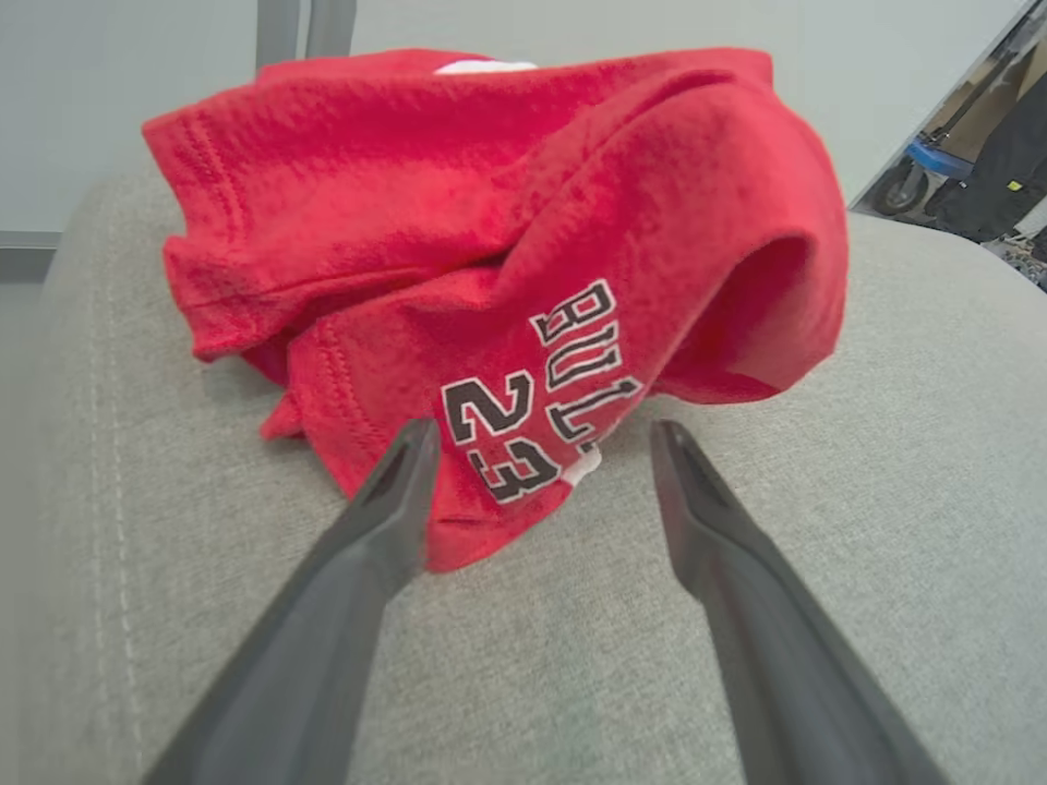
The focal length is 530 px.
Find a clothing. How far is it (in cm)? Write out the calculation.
Pixel: (489, 252)
Edge pixels: (256, 367), (799, 119)
Size in pixels = sqrt((799 - 256)^2 + (367 - 119)^2) = 597 px
Physical size: about 15.9 cm
Depth = focal length * physical size / size in pixels = 530 * 15.9 / 597 = 14.1 cm
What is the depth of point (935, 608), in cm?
19.8
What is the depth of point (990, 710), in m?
0.18
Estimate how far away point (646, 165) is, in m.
0.11
